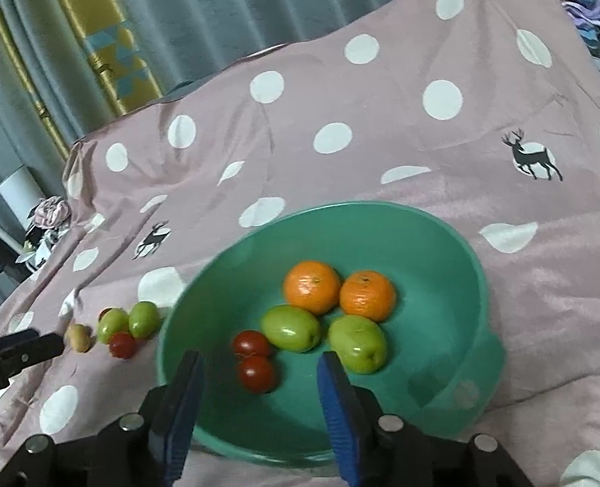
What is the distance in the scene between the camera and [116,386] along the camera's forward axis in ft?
0.91

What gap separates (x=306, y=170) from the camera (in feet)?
1.68

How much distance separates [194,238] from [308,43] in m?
0.45

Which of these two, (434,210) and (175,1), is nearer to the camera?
(434,210)

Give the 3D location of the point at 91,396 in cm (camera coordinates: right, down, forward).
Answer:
(-22.1, 16.1, 27.2)

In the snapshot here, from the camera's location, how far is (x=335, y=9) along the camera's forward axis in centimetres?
82.7

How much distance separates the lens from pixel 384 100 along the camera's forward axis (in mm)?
517

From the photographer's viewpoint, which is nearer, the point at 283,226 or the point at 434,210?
the point at 283,226

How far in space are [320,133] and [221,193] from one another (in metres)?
0.20

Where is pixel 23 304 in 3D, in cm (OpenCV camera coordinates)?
(-55.2, 10.8, 48.0)

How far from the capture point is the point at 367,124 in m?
0.53

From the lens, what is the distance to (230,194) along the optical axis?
0.54 metres

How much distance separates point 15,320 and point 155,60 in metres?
0.92

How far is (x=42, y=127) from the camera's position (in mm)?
1026

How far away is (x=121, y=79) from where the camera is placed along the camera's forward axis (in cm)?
92.2

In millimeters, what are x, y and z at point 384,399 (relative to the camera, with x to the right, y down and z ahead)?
(58, 101, 194)

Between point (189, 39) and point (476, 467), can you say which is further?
point (189, 39)

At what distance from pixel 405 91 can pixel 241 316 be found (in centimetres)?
45.7

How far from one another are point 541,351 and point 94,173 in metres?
0.89

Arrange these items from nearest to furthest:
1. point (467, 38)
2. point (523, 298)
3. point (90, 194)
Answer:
point (523, 298), point (467, 38), point (90, 194)

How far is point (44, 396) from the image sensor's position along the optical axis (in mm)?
283

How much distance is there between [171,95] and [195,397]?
727mm

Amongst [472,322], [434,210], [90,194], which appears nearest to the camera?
[472,322]
